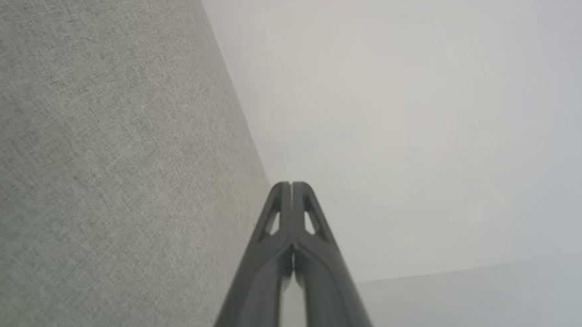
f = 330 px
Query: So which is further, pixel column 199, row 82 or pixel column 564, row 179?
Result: pixel column 564, row 179
